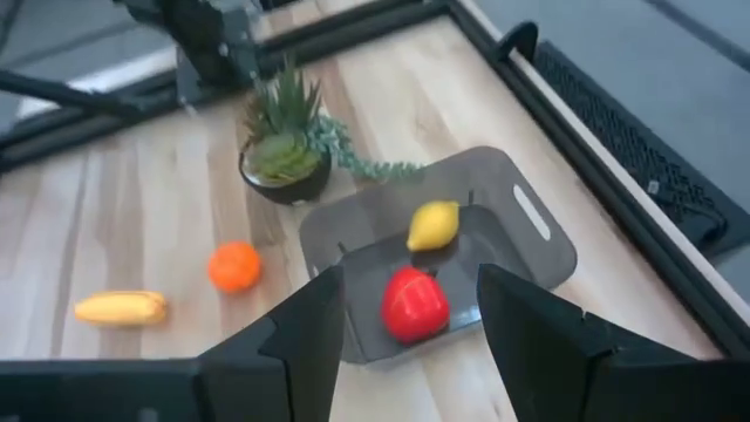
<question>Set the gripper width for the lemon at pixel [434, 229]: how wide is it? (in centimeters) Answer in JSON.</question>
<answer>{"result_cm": 4.4}</answer>
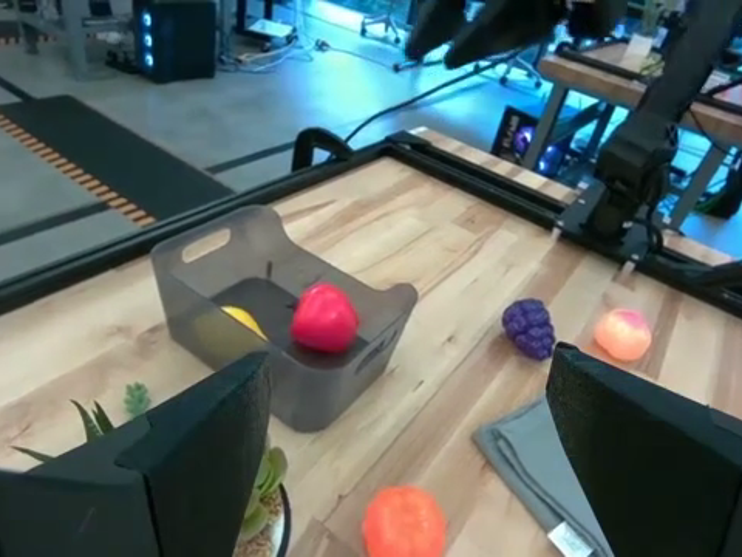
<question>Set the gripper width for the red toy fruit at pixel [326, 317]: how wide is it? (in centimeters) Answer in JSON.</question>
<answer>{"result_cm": 5.5}</answer>
